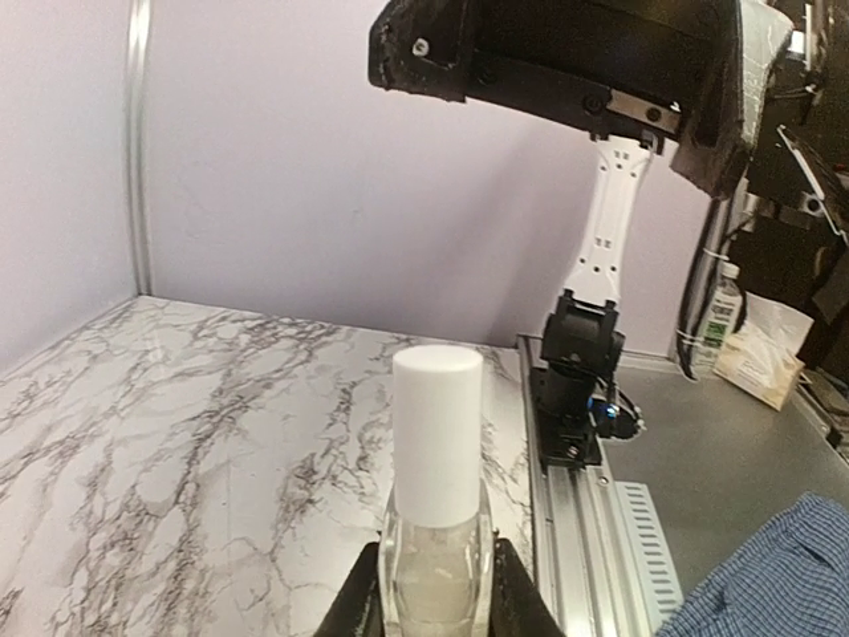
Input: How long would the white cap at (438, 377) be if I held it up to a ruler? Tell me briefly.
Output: It's about 1.2 inches long.
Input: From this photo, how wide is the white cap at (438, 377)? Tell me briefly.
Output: Around 0.6 inches, I'd say.
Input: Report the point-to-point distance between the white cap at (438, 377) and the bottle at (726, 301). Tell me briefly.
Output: It's about 29.3 inches.
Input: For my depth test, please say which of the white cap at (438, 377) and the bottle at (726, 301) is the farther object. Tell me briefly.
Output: The bottle sits farther back.
